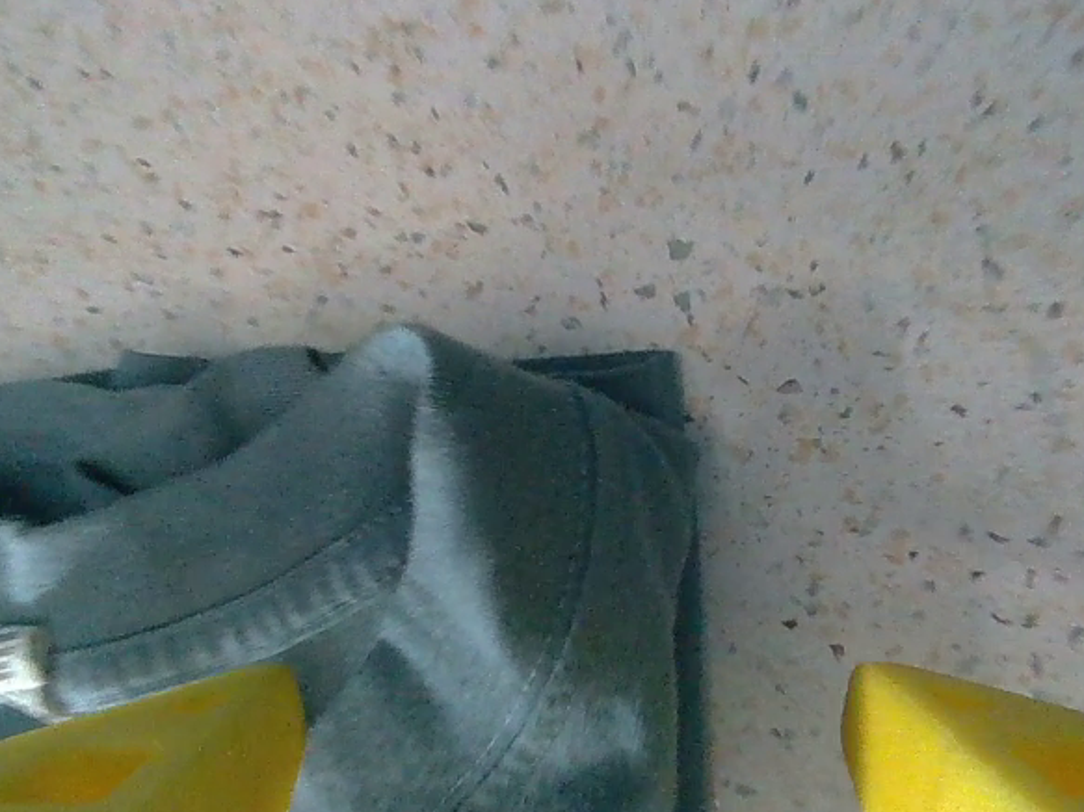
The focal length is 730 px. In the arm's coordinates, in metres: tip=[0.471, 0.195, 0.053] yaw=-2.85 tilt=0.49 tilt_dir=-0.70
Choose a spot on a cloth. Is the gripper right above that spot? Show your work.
Cloth: pixel (183, 567)
Spot straight below the gripper: (574, 696)
Gap right in the picture ≈ -0.067 m
Gap up in the picture ≈ 0.012 m
Picture right, in the arm's axes = (cos(yaw), sin(yaw)) = (cos(-2.85), sin(-2.85)) = (-0.958, -0.287)
Picture up, in the arm's axes = (-sin(yaw), cos(yaw)) = (0.287, -0.958)
Move = gap right × picture right + gap up × picture up = -0.067 × (-0.958, -0.287) + 0.012 × (0.287, -0.958) = (0.068, 0.008) m
New position = tip + move = (0.471, 0.195) + (0.068, 0.008) = (0.539, 0.203) m
Length of the move = √(0.068² + 0.008²) = 0.068 m
Lined up (within 0.02 m)? 0.068 ≥ 0.02, so no
